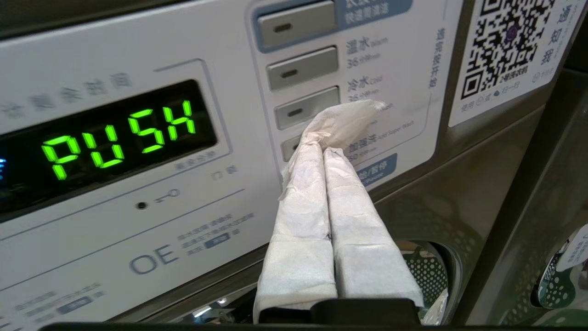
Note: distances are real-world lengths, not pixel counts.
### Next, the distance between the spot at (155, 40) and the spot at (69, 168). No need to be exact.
0.05 m

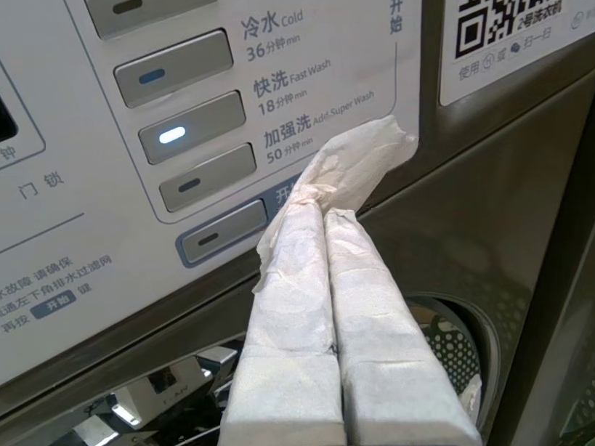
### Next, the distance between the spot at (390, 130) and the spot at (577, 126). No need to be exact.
0.15 m

